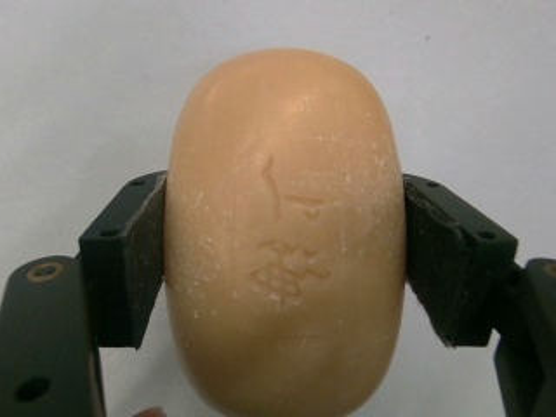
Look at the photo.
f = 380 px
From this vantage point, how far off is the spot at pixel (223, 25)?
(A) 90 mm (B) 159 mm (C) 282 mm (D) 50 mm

B

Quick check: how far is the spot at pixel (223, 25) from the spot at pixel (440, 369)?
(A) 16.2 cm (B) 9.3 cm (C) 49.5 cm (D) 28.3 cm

A

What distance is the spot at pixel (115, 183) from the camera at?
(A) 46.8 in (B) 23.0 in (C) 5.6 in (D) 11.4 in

C

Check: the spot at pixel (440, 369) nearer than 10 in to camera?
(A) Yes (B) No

A

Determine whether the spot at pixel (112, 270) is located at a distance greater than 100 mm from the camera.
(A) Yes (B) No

B

